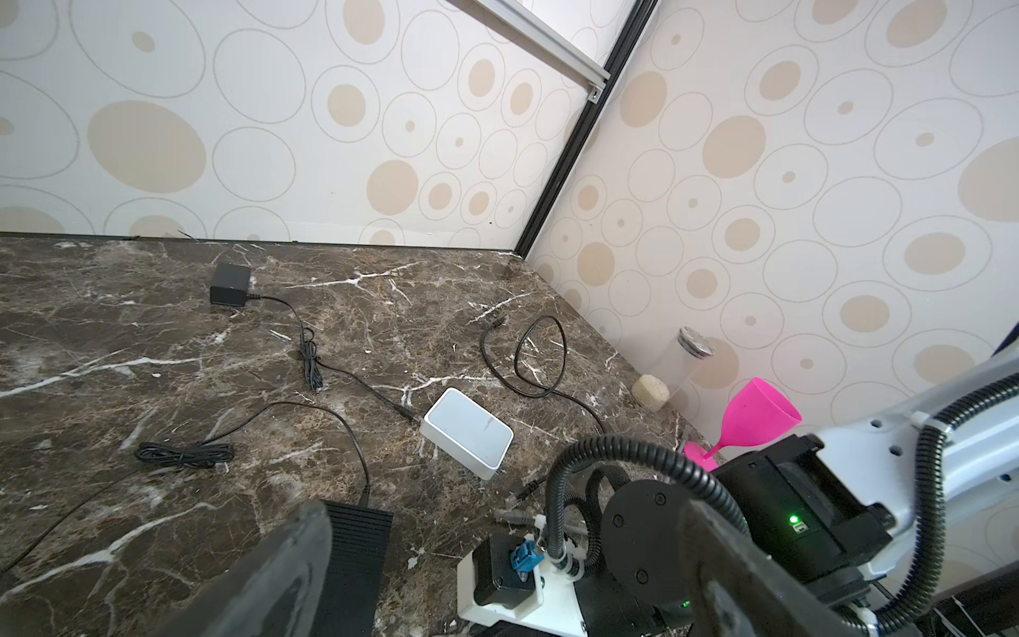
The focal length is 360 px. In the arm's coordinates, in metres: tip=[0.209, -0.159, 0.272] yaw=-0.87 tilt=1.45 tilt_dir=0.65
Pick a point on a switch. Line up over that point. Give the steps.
Switch: pixel (359, 551)
Where the gripper would land: below the picture
Gap right in the picture ≈ -0.016 m
Gap up in the picture ≈ 0.094 m
Picture right, in the arm's axes = (cos(yaw), sin(yaw)) = (cos(-0.87), sin(-0.87)) = (0.645, -0.764)
Picture up, in the arm's axes = (-sin(yaw), cos(yaw)) = (0.764, 0.645)
Move = gap right × picture right + gap up × picture up = -0.016 × (0.645, -0.764) + 0.094 × (0.764, 0.645) = (0.061, 0.073) m
Goal = tip + move = (0.209, -0.159) + (0.061, 0.073) = (0.270, -0.086) m
Length of the move = √(0.061² + 0.073²) = 0.095 m
Lined up already (within 0.02 m)? 0.095 ≥ 0.02, so no
